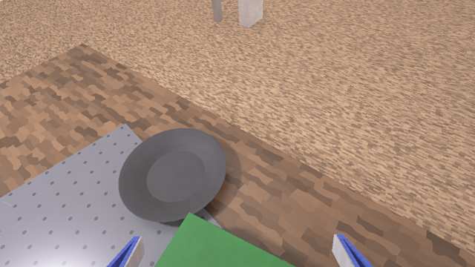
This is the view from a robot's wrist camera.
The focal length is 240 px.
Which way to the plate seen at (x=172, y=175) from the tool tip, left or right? Left
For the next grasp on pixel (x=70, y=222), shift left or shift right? Left
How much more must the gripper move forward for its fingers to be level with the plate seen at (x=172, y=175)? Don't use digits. Two hundred fifty-six millimetres
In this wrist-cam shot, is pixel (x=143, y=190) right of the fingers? No
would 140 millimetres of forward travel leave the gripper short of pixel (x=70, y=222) Yes
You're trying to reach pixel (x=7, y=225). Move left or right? Left
